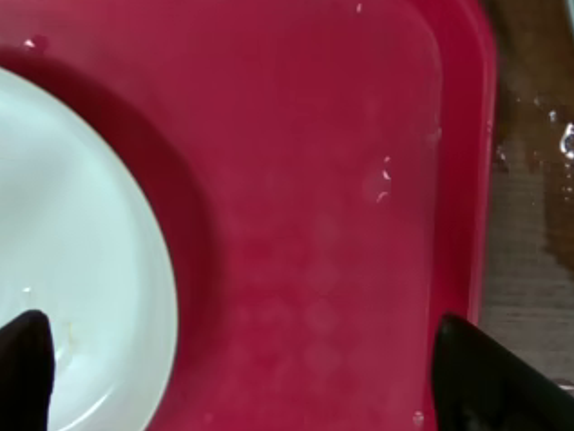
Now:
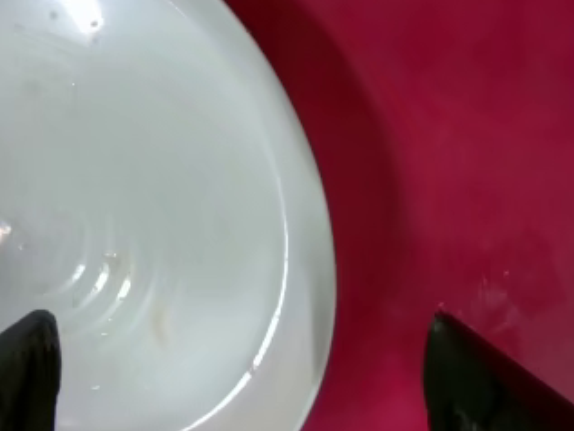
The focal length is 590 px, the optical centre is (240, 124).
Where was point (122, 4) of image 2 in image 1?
[10, 119]
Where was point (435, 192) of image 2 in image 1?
[232, 209]
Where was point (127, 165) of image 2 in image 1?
[29, 226]
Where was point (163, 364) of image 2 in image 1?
[75, 363]
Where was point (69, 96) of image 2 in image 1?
out of view
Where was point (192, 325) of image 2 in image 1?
[92, 329]
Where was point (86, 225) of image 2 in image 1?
[4, 274]
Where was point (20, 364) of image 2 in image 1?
on the gripper
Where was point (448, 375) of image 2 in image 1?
on the gripper
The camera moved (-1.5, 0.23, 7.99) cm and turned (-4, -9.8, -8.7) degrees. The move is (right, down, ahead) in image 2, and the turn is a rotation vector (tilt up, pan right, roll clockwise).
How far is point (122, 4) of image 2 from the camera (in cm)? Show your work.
Same point in image 1: (10, 119)
Lens distortion: small
Corrected for the turn = (10, 119) rotated by (4, 9.8, 8.7) degrees = (125, 53)
Parallax in y = 53 - 4 = 49 px
Pixels from centre = 53 - 124 = -71 px
Depth = (focal length * move down - pixels from centre * move ahead) / parallax = (590 * 0.23 - (-71) * 7.99) / 49 = (135.7 - (-567.29)) / 49 = 702.99 / 49 = 14.3 cm
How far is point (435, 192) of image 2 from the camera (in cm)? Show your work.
Same point in image 1: (232, 209)
Lens distortion: small
Corrected for the turn = (232, 209) rotated by (4, 9.8, 8.7) degrees = (323, 174)
Parallax in x = 323 - 435 = -112 px
Pixels from centre = 323 - 240 = 83 px
Depth = (focal length * move right - pixels from centre * move ahead) / parallax = (590 * (-1.5) - 83 * 7.99) / (-112) = (-885 - 663.17) / (-112) = -1548.17 / (-112) = 13.8 cm
